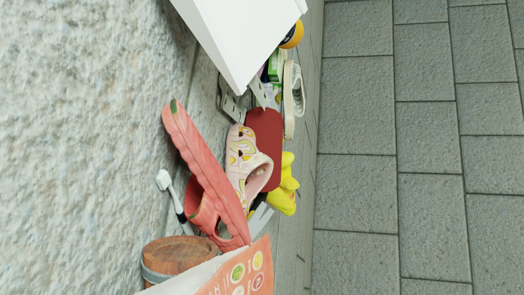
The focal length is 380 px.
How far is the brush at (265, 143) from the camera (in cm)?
77.0
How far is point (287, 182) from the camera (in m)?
0.869
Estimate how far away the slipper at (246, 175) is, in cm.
64.9
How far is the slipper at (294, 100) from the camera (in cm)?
87.7
